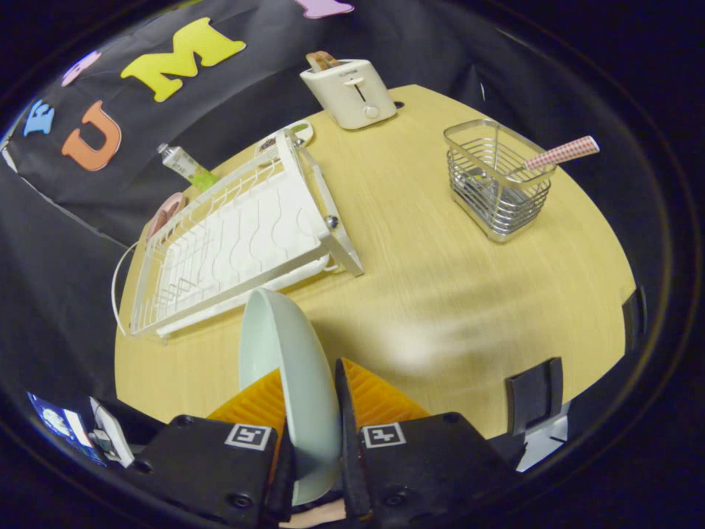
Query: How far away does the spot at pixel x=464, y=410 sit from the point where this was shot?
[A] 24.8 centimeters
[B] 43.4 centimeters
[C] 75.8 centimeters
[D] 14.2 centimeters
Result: [D]
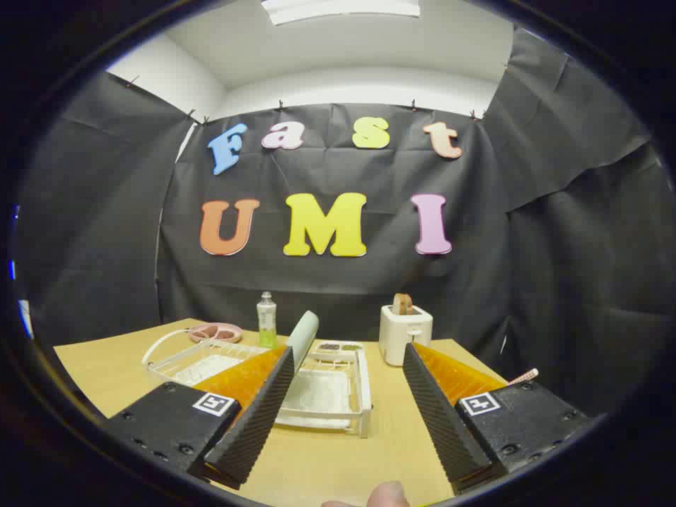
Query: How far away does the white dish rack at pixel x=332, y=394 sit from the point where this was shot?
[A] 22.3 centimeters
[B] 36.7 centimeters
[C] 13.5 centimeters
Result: [B]
